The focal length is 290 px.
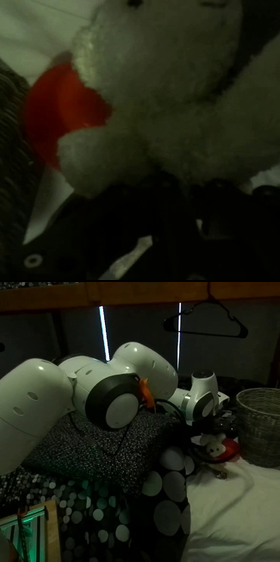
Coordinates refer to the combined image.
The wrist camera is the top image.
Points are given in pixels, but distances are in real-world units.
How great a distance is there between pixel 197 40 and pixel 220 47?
0.011 metres

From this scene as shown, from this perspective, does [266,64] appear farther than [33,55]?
No

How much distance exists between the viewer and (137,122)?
0.451 ft

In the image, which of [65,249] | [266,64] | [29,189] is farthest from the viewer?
[29,189]

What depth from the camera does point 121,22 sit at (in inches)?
4.70

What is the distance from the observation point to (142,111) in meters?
0.136

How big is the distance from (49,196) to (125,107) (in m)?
0.278

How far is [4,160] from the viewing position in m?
0.197

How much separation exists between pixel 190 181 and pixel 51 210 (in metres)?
0.303

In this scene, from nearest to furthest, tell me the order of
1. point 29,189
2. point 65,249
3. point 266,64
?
point 65,249 < point 266,64 < point 29,189

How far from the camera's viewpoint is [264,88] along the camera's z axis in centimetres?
12.0

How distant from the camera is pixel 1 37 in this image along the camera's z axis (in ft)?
0.796

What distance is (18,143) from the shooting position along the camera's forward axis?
0.725ft

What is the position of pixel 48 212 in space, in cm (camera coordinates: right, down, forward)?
(-12.8, 10.1, 39.1)

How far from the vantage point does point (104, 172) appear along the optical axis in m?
0.128

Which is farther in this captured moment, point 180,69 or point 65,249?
point 180,69

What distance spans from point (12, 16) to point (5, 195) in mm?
146

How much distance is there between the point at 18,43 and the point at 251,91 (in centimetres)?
20.6

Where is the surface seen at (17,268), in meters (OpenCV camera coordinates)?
(-0.034, 0.035, 0.077)

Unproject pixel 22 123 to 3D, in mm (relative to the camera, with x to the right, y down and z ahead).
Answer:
(-98, -14, 231)

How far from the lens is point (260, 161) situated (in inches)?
5.26

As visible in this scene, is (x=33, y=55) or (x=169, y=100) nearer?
(x=169, y=100)
